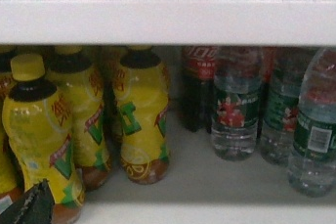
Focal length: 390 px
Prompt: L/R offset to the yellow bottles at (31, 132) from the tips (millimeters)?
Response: Best guess: 144 mm left.

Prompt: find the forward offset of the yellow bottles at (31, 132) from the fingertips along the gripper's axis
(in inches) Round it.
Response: Looks like 9 in.

